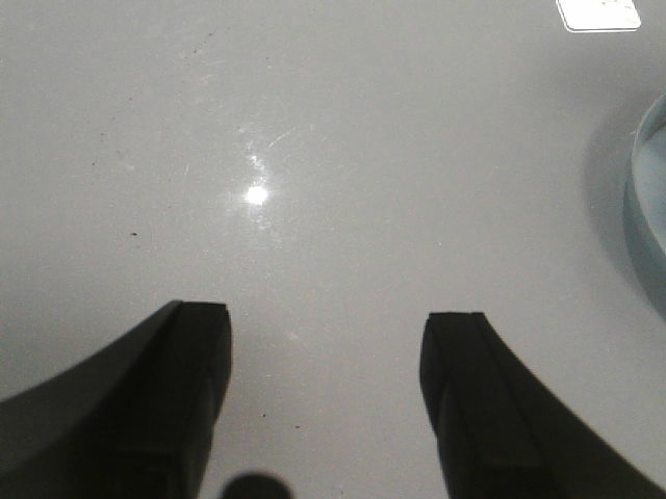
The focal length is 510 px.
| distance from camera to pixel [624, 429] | 23.7 cm |
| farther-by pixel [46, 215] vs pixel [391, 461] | 5.2 cm |
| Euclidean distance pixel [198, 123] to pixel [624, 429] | 27.8 cm |
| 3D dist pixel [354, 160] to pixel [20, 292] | 19.0 cm |
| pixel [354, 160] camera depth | 30.2 cm |
